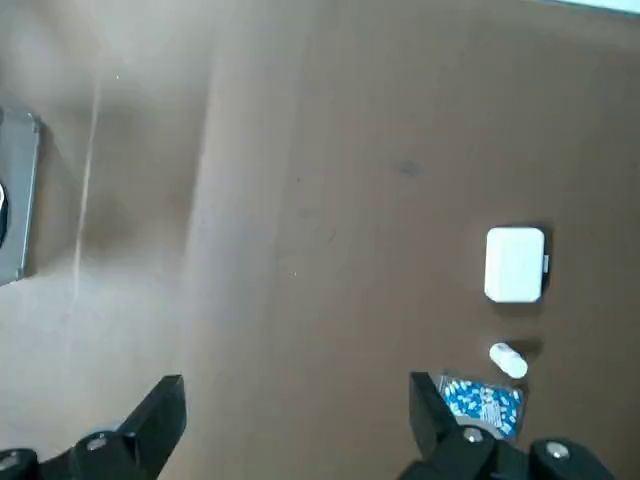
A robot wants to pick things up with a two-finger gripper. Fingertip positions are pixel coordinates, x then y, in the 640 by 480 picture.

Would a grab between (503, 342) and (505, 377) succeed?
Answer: Yes

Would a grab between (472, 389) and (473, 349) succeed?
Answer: No

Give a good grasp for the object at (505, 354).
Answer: [[495, 372], [519, 346]]

